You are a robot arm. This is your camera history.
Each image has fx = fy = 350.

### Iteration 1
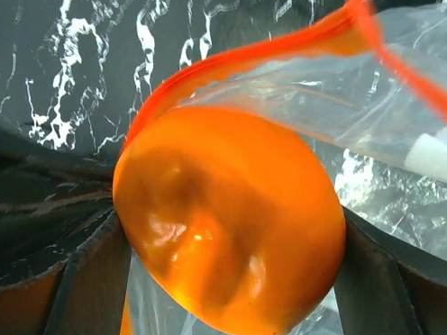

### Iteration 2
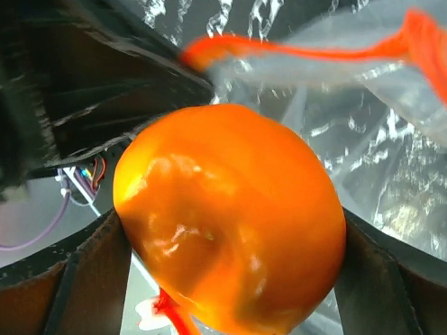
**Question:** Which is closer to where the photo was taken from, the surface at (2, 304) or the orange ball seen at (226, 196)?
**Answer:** surface at (2, 304)

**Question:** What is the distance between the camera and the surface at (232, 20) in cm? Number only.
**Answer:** 36.4

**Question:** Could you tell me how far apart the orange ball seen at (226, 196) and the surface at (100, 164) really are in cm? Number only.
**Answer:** 43.5

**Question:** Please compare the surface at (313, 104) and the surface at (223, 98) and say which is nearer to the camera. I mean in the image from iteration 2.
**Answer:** surface at (313, 104)

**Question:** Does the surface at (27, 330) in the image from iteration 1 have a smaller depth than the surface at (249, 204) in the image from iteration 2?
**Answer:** yes

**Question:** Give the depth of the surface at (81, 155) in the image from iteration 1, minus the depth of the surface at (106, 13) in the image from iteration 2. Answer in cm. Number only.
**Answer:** 26.9

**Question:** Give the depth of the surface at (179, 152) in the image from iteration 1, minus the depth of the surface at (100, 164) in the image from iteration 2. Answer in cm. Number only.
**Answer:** -39.5

